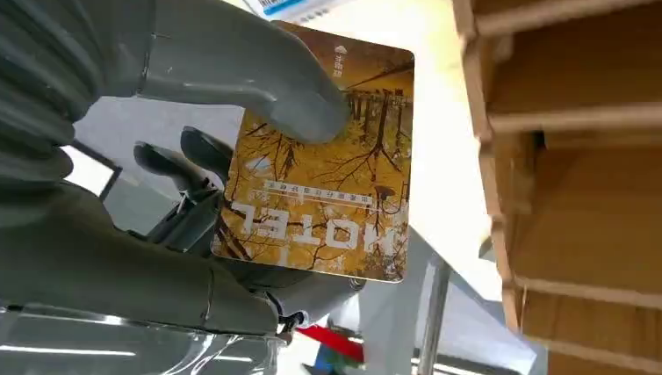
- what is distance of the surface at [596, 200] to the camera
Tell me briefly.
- The z-distance from the camera to the surface at [596, 200] is 11.1 cm.
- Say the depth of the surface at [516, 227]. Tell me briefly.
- The range from the camera to the surface at [516, 227] is 11.8 cm.
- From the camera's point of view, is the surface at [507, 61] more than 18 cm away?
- No.
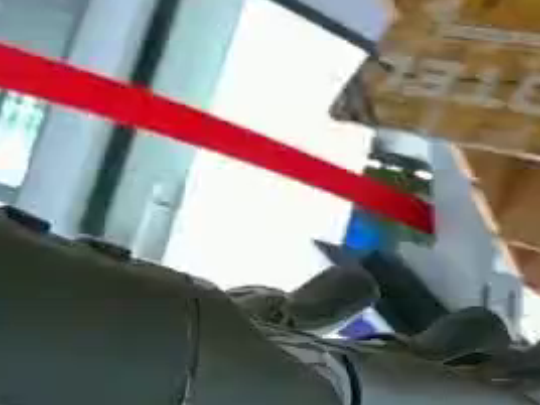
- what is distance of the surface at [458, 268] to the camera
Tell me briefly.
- The z-distance from the camera to the surface at [458, 268] is 129.6 cm.
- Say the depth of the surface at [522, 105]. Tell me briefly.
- The range from the camera to the surface at [522, 105] is 12.2 cm.
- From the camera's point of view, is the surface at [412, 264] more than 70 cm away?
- Yes.
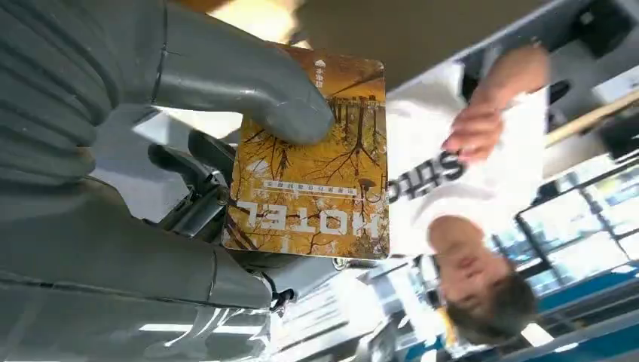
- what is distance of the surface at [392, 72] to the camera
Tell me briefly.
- The z-distance from the camera to the surface at [392, 72] is 30.6 cm.
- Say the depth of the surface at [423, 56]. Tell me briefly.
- The range from the camera to the surface at [423, 56] is 29.7 cm.
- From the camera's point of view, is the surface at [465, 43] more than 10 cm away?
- Yes.
